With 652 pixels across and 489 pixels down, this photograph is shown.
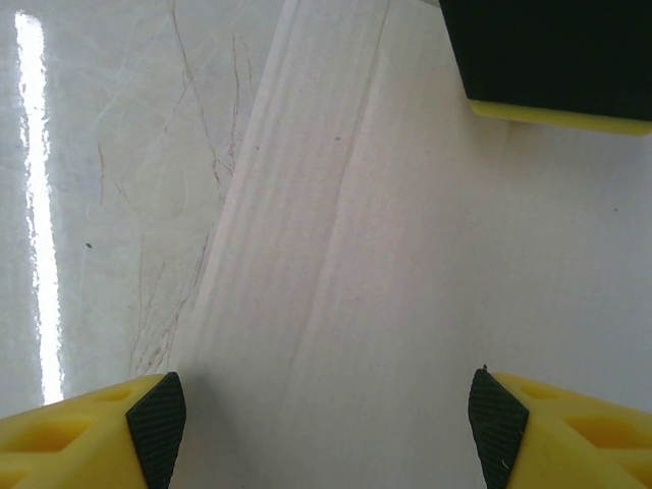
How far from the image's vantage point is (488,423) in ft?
0.277

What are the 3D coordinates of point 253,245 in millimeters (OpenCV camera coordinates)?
(-22, 0, 130)

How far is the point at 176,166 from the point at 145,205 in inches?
0.62

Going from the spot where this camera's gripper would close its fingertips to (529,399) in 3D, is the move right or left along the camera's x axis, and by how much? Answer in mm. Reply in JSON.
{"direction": "right", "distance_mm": 37}

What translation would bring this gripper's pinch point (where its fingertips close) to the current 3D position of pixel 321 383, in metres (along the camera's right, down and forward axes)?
(-0.001, 0.011, 0.041)

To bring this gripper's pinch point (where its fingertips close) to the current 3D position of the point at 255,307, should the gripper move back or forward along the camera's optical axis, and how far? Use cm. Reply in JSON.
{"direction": "forward", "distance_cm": 3.7}

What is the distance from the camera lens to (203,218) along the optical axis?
0.128 meters

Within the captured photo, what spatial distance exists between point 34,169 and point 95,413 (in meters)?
0.085

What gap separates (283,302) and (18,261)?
81 mm

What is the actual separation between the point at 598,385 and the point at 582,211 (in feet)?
0.218

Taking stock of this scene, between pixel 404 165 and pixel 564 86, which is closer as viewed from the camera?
pixel 564 86

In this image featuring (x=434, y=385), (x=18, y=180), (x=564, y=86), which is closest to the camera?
(x=564, y=86)

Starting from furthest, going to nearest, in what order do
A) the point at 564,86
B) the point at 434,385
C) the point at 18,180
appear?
1. the point at 434,385
2. the point at 18,180
3. the point at 564,86

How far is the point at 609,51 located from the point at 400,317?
3.70 inches

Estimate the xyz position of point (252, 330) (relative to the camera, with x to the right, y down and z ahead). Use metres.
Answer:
(-0.022, 0.028, 0.130)

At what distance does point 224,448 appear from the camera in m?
0.128

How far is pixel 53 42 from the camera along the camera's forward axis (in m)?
0.120

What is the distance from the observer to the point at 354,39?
13.5cm

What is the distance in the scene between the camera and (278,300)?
13.1cm

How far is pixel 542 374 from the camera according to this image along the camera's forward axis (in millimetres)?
147

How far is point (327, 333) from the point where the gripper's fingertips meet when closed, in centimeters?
4.2

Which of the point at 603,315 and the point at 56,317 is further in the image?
the point at 603,315

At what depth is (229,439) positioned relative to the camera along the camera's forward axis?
12.9 centimetres

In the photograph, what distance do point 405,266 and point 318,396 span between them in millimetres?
53

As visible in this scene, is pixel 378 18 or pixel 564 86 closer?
pixel 564 86

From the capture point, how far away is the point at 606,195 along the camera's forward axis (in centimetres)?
15.1

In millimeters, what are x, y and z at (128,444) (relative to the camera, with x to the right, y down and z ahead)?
(-33, 34, 69)
